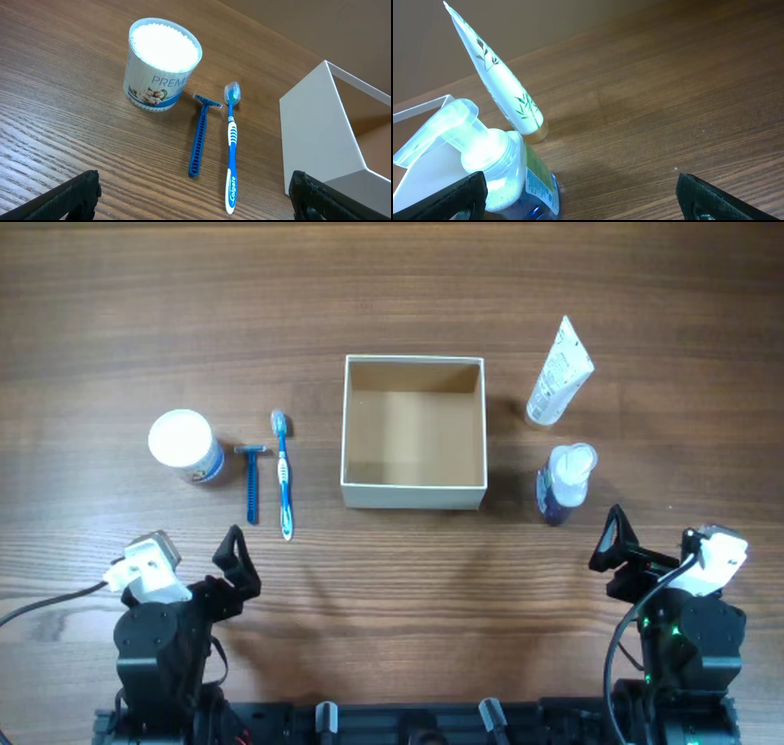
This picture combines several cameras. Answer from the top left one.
What is the real-world size of the jar at [160, 64] at its longest (cm)?
11.0
How far off is the jar at [160, 64] from whoever took this picture (cm)?
19.7
How wide is the jar at [160, 64] where the fingers would close on it (cm)?
7.1
